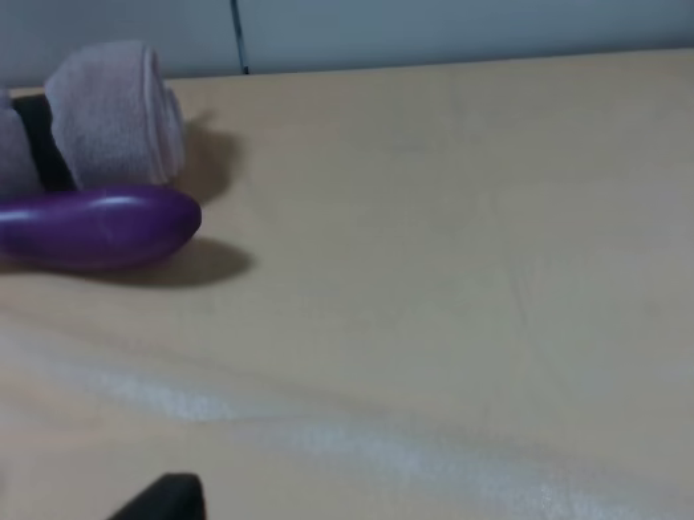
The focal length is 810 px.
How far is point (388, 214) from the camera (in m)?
0.565
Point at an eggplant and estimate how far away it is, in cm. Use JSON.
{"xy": [97, 228], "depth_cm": 48.3}
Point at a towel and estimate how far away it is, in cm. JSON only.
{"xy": [114, 114], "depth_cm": 51.4}
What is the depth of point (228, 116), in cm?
64.6
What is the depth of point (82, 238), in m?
0.489
